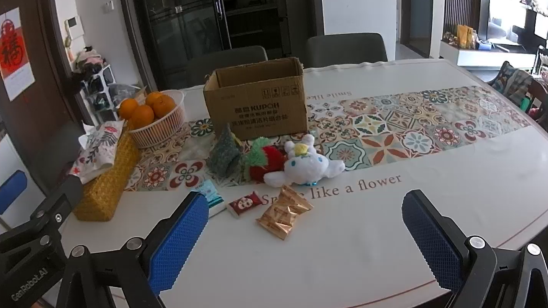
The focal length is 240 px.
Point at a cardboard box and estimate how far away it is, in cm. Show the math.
Location: (258, 100)
Edges: (206, 107), (305, 94)
Size in pixels = √((305 − 206)² + (107 − 94)²) = 100 px
Real size ≈ 23.1 cm
Depth = focal length × real size ÷ size in pixels = 240 × 23.1 ÷ 100 = 55.4 cm
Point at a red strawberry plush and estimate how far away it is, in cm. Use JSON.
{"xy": [268, 162], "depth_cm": 45.0}
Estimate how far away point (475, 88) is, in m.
0.72
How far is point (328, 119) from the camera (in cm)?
63.4
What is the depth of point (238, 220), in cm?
39.2
